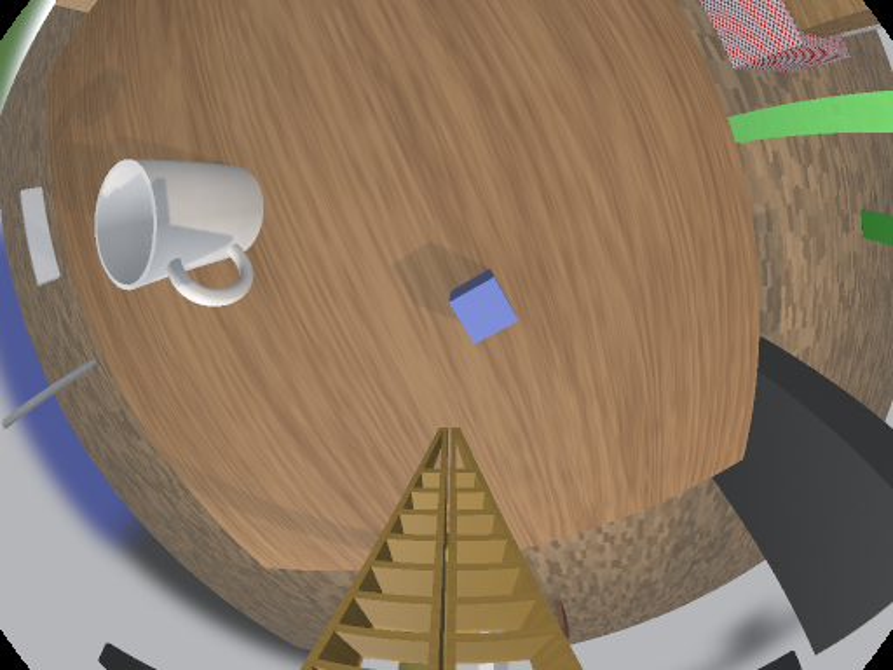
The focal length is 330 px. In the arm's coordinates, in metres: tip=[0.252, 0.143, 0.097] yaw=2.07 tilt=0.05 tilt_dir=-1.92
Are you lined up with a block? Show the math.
Block: pixel (482, 306)
Spot straight below the gripper: (458, 312)
Gap right in the image ≈ 0.014 m
Gap up in the image ≈ 0.013 m
Image right, in the arm's axes = (cos(yaw), sin(yaw)) = (cos(2.07), sin(2.07)) = (-0.479, 0.878)
Image up, in the arm's axes = (-sin(yaw), cos(yaw)) = (-0.878, -0.479)
Move = gap right × image right + gap up × image up = 0.014 × (-0.479, 0.878) + 0.013 × (-0.878, -0.479) = (-0.018, 0.006) m
Goal = tip + move = (0.252, 0.143) + (-0.018, 0.006) = (0.234, 0.149) m
Distance to move = √((-0.018)² + 0.006²) = 0.019 m
Lined up (within 0.02 m)? 0.019 < 0.02, so yes
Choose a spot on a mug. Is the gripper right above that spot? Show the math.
Mug: pixel (184, 224)
Spot straight below the gripper: (458, 312)
Gap right in the image ≈ -0.138 m
Gap up in the image ≈ 0.077 m
Image right, in the arm's axes = (cos(yaw), sin(yaw)) = (cos(2.07), sin(2.07)) = (-0.479, 0.878)
Image up, in the arm's axes = (-sin(yaw), cos(yaw)) = (-0.878, -0.479)
Move = gap right × image right + gap up × image up = -0.138 × (-0.479, 0.878) + 0.077 × (-0.878, -0.479) = (-0.002, -0.158) m
Goal = tip + move = (0.252, 0.143) + (-0.002, -0.158) = (0.250, -0.015) m
Distance to move = √((-0.002)² + (-0.158)²) = 0.158 m
Lined up (within 0.02 m)? 0.158 ≥ 0.02, so no
